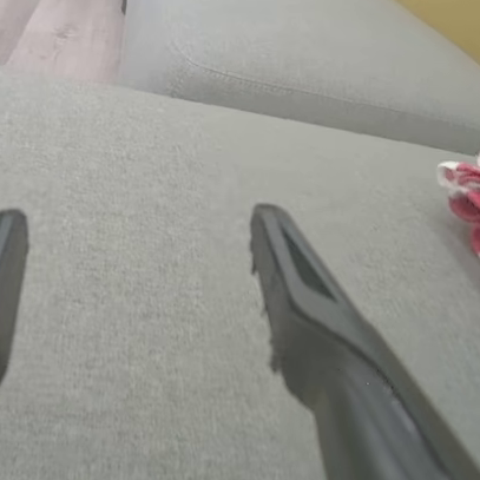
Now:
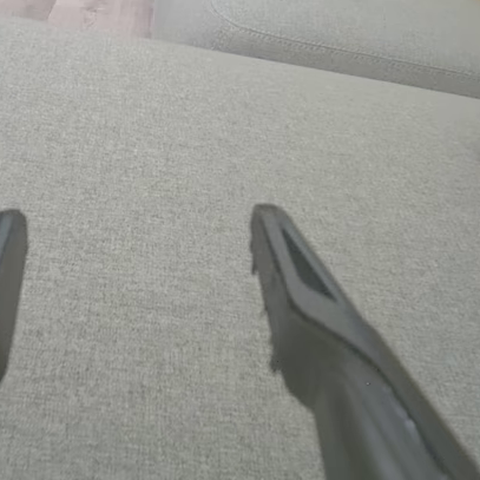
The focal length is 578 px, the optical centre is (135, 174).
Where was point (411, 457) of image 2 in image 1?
on the gripper
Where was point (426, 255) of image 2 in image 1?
hidden
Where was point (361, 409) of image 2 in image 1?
on the gripper
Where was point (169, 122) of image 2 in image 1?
[105, 186]
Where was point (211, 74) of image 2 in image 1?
[158, 128]
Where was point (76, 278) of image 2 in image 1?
out of view
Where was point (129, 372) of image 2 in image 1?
out of view
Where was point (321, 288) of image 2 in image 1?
on the gripper
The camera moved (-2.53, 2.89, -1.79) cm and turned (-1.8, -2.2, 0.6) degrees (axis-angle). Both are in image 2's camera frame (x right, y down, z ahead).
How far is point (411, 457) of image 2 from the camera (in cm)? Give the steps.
Same point in image 1: it moves with the camera, so can't triangulate
Estimated depth ≈ 6.0 cm
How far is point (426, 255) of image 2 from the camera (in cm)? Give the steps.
Same point in image 1: hidden, so can't triangulate
Estimated depth ≈ 28.8 cm
